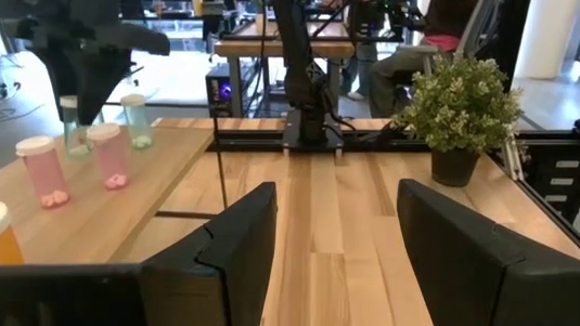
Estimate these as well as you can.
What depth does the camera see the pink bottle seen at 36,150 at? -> Roughly 28.9 centimetres
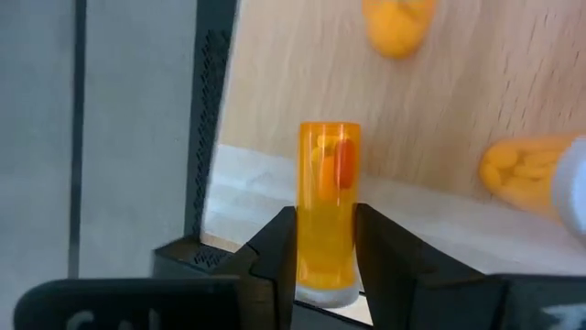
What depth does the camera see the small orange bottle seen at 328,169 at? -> Roughly 9.6 centimetres
